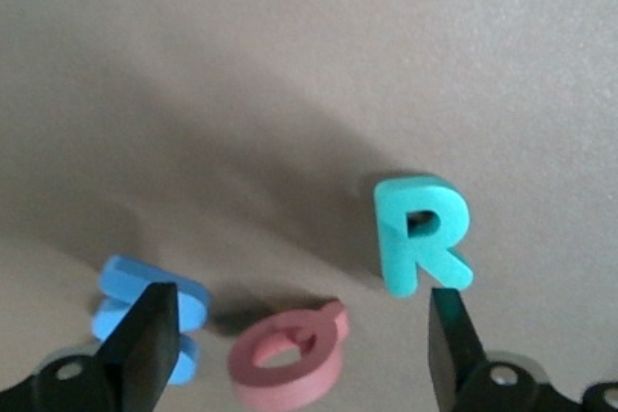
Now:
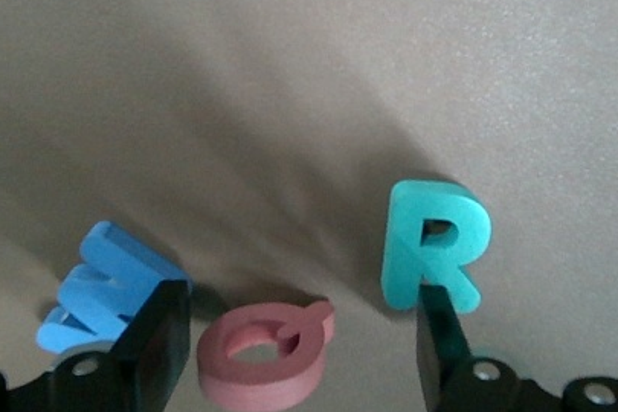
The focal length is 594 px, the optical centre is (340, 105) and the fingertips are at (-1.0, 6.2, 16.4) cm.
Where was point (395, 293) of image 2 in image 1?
[396, 283]
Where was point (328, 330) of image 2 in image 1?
[342, 326]
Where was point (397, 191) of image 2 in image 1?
[379, 191]
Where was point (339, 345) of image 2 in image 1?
[356, 338]
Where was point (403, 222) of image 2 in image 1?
[389, 218]
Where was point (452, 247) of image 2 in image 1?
[437, 233]
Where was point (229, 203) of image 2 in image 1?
[225, 216]
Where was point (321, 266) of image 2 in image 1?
[326, 269]
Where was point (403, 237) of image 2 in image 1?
[392, 231]
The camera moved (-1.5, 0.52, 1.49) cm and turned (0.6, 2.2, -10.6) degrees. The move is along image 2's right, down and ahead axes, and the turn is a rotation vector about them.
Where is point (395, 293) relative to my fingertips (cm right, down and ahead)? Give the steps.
Match in image 1: (396, 283)
Lens distortion: small
Without the rotation = (396, 283) rotated by (-0.6, -2.2, 10.6) degrees = (339, 295)
Disparity in x = 339 - 395 = -56 px
Pixels from centre = 339 - 340 = -1 px
Depth = (focal length * move right - pixels from centre * move ahead) / disparity = (594 * (-1.5) - (-1) * 1.49) / (-56) = (-891 - (-1.49)) / (-56) = -889.51 / (-56) = 15.9 cm
Right of the camera = (x - centre x) * depth / focal length = (395 - 340) * 15.9 / 594 = 1.5 cm
Down from the camera = (y - centre y) * depth / focal length = (293 - 105) * 15.9 / 594 = 5.0 cm
Offset = (right, down, depth) - fingertips = (1.5, 5.0, 15.9) - (-1.0, 6.2, 16.4) = (2.5, -1.2, -0.5) cm
Between the fingers? maybe
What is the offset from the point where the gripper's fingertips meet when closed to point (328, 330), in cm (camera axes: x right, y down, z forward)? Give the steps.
Match in image 1: (342, 326)
Lens distortion: small
Without the rotation = (342, 326) rotated by (-0.6, -2.2, 10.6) degrees = (278, 328)
Disparity in x = 278 - 328 = -50 px
Pixels from centre = 278 - 340 = -62 px
Depth = (focal length * move right - pixels from centre * move ahead) / disparity = (594 * (-1.5) - (-62) * 1.49) / (-50) = (-891 - (-92.38)) / (-50) = -798.62 / (-50) = 16.0 cm
Right of the camera = (x - centre x) * depth / focal length = (328 - 340) * 16.0 / 594 = -0.3 cm
Down from the camera = (y - centre y) * depth / focal length = (330 - 105) * 16.0 / 594 = 6.1 cm
Offset = (right, down, depth) - fingertips = (-0.3, 6.1, 16.0) - (-1.0, 6.2, 16.4) = (0.7, -0.1, -0.4) cm
Between the fingers? yes
